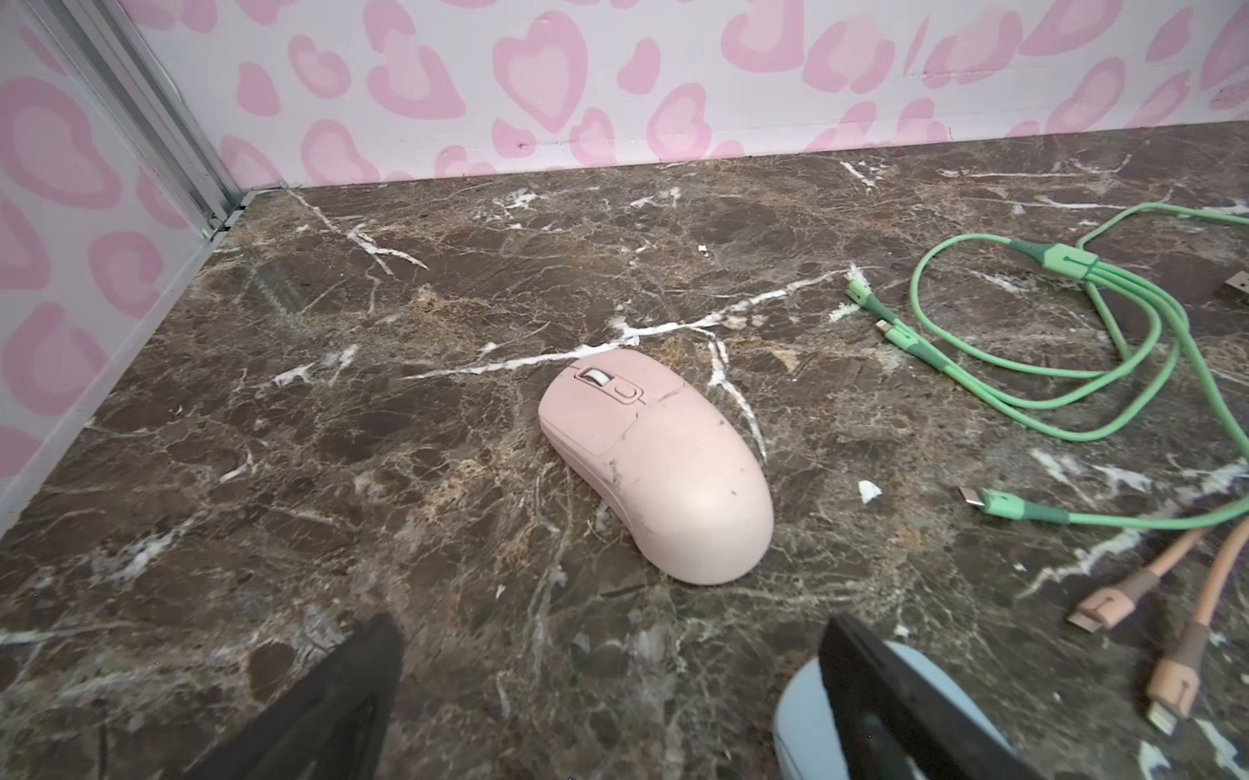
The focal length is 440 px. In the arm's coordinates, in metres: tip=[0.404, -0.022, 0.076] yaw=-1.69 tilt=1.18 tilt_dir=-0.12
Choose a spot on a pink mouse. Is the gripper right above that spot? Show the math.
Pink mouse: pixel (635, 429)
Spot straight below the gripper: (612, 688)
Gap right in the image ≈ 0.009 m
Gap up in the image ≈ 0.074 m
Image right, in the arm's axes = (cos(yaw), sin(yaw)) = (cos(-1.69), sin(-1.69)) = (-0.119, -0.993)
Image up, in the arm's axes = (-sin(yaw), cos(yaw)) = (0.993, -0.119)
Move = gap right × image right + gap up × image up = 0.009 × (-0.119, -0.993) + 0.074 × (0.993, -0.119) = (0.072, -0.018) m
Goal = tip + move = (0.404, -0.022) + (0.072, -0.018) = (0.476, -0.040) m
Distance to move = √(0.072² + (-0.018)²) = 0.074 m
Lined up (within 0.02 m)? 0.074 ≥ 0.02, so no
